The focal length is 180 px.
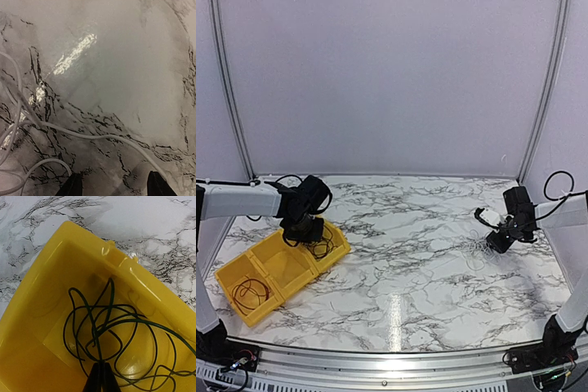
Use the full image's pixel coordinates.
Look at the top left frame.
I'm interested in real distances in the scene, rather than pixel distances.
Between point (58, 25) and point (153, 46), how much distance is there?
0.059 meters

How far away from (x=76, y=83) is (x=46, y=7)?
1.89 inches

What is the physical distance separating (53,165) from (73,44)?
6.9 cm

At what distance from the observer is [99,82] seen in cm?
10.0

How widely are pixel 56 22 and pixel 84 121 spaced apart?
0.058 meters

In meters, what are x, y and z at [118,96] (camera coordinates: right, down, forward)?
(0.012, -0.001, 0.102)

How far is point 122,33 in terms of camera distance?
101 mm

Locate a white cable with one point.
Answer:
[81, 135]

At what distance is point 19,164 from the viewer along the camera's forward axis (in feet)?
0.300

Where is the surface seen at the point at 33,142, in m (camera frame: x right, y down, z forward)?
(-0.036, 0.024, 0.093)

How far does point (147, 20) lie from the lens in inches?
4.11

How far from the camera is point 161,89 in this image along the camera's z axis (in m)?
0.108

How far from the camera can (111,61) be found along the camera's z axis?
3.96 inches

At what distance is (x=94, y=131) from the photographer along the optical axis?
100 mm

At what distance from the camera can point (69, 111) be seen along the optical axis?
0.097 meters

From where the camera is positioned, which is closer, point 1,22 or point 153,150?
point 1,22
